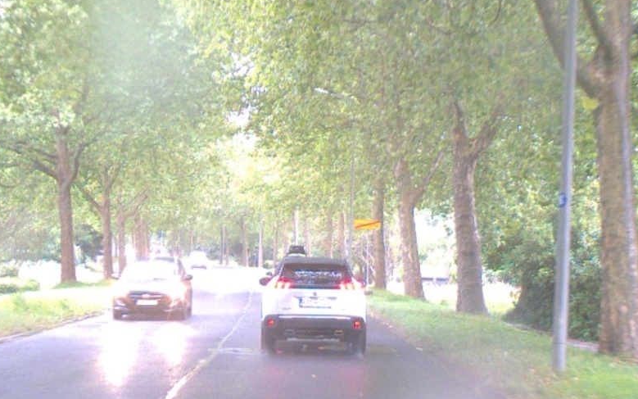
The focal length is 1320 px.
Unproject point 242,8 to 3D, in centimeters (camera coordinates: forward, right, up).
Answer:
(3716, -213, 505)

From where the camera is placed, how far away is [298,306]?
21064 mm

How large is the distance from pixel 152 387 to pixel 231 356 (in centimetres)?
511

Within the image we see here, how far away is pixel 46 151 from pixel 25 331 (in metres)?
32.7

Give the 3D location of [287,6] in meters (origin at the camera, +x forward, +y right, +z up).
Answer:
(32.18, -0.74, 4.43)

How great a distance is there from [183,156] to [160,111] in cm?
1238

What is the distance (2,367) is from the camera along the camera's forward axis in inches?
715

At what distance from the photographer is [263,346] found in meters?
21.1

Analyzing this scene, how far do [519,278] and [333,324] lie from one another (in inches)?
1467

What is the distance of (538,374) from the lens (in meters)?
16.3

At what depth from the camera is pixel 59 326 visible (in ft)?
92.9

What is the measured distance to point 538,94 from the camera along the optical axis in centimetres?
2885

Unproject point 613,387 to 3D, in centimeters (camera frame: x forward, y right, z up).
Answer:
(1406, 316, -193)

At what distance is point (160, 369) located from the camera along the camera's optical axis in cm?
1797

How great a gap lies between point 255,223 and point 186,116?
3612cm

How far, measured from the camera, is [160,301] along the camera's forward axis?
32885mm

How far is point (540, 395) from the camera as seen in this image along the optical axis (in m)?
14.0
